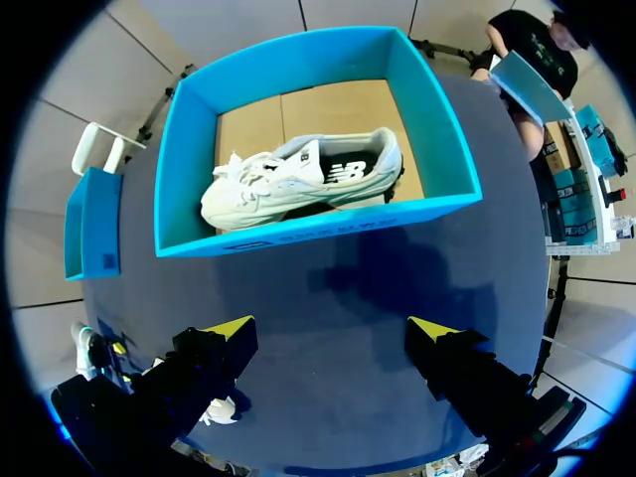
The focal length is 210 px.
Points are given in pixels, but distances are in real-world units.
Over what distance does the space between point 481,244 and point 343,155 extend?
27.3 centimetres

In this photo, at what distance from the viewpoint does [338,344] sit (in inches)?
12.15

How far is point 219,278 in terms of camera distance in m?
0.327

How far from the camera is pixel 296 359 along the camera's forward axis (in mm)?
313

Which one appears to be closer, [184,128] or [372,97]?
[184,128]

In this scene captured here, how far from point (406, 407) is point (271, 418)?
0.277 m

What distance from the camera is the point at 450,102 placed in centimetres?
30.4

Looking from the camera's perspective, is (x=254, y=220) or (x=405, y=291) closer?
(x=254, y=220)

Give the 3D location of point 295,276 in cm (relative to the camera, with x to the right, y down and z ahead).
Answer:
(-5.6, 5.0, 31.7)

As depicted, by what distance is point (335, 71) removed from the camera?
0.283 metres

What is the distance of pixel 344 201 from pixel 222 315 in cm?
29.0

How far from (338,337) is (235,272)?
0.201 metres

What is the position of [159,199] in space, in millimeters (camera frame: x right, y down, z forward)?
(-220, -58, 195)

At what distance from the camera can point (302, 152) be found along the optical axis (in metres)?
0.212

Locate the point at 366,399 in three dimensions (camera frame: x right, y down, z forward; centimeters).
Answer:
(6.3, 28.4, 30.1)

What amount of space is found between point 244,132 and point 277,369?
0.436 meters

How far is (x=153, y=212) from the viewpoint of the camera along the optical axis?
1.127 ft

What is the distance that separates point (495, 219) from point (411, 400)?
0.373 m

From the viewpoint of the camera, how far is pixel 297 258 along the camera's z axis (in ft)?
1.040

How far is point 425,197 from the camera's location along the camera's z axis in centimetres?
29.9

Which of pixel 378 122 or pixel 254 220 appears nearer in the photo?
pixel 254 220
